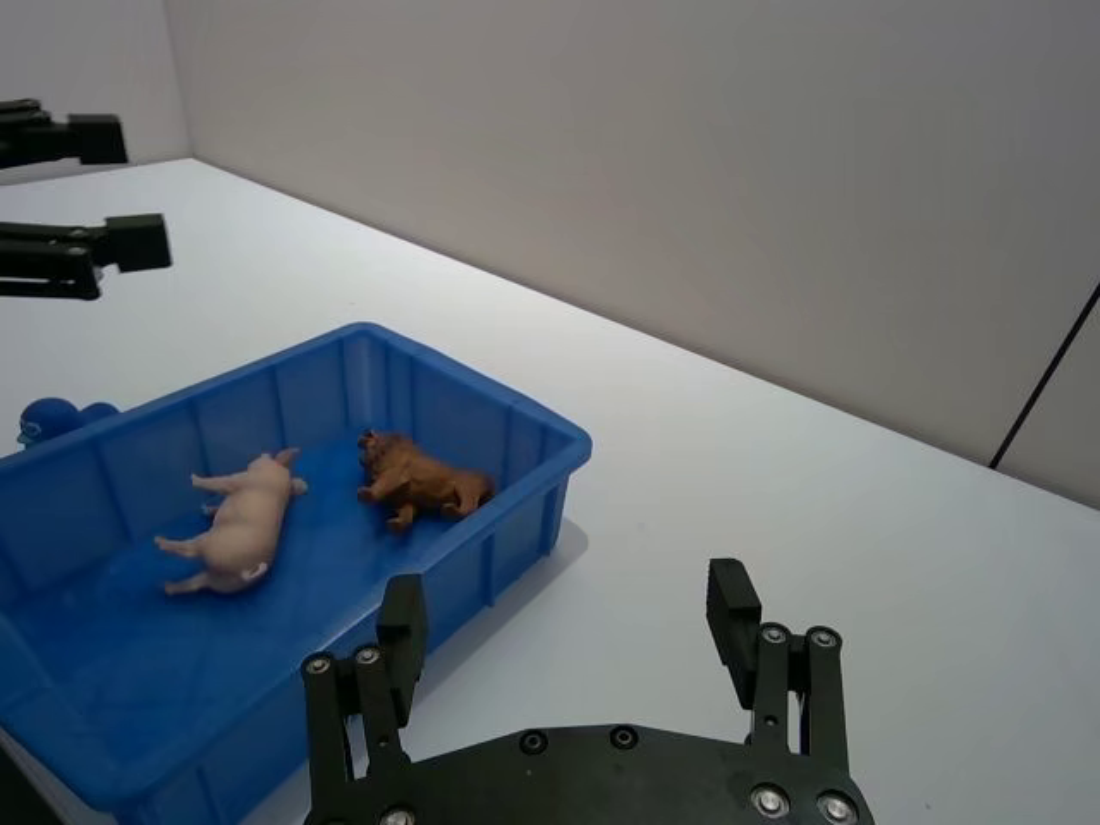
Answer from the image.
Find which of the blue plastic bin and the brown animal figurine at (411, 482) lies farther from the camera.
the brown animal figurine
